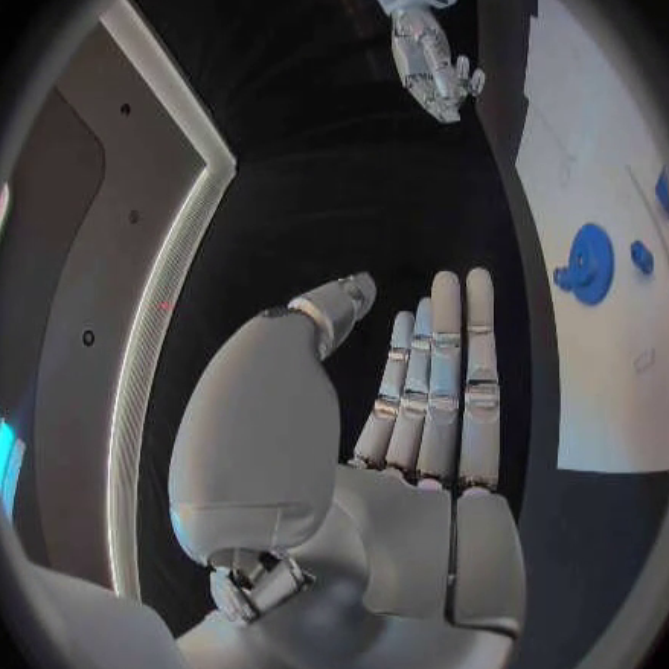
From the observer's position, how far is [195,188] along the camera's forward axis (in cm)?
111.8

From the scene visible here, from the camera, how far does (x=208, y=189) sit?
1.18 m

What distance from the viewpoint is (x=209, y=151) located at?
3.751 feet

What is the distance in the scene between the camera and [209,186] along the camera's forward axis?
1.18m

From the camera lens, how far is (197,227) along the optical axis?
1.17m
